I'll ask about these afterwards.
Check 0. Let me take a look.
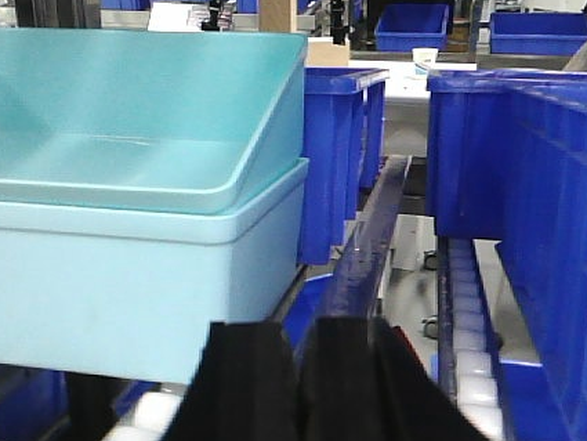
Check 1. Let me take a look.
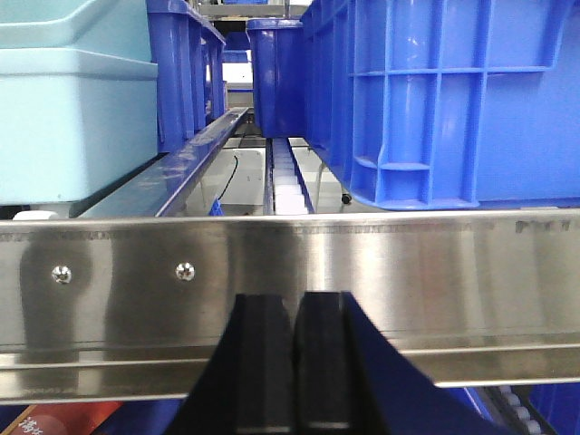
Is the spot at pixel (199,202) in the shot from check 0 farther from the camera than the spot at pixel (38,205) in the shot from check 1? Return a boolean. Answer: true
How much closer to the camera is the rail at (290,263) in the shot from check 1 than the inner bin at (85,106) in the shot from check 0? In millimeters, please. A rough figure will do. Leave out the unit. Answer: 381
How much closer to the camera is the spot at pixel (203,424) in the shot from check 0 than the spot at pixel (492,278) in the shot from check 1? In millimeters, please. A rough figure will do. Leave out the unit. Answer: 131
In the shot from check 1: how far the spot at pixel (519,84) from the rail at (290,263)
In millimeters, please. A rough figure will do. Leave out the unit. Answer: 171
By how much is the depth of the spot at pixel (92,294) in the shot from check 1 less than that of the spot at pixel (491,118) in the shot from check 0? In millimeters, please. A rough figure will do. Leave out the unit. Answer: 495
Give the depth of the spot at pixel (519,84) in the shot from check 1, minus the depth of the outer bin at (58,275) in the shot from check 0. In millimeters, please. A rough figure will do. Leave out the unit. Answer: -121
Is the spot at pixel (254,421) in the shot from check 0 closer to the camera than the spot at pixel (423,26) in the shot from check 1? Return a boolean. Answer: true
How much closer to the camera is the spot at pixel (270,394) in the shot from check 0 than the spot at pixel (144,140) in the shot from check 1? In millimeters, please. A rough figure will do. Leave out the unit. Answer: 361
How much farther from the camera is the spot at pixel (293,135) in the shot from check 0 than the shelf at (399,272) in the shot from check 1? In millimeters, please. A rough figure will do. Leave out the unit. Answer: 320
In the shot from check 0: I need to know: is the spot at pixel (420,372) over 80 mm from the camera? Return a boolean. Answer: true
